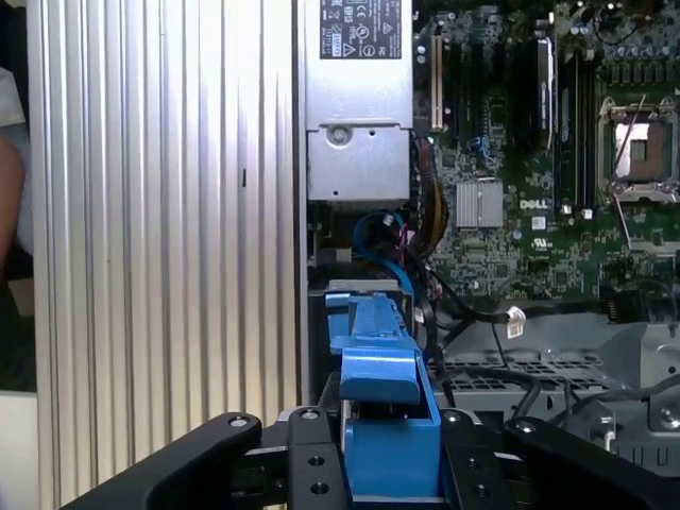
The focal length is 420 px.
[request] If I drew a straight line from point (x=521, y=124) to point (x=128, y=47), how long would it be?
[a] 0.387m
[b] 0.111m
[c] 0.207m
[d] 0.722m
[reply] a
[request] Can you tell how far point (x=168, y=388) is from the camera?
[a] 0.049m
[b] 0.433m
[c] 0.101m
[d] 0.209m
[reply] b
[request] How far into the scene is point (x=403, y=428), counting from the camera?
[a] 0.061m
[b] 0.106m
[reply] b
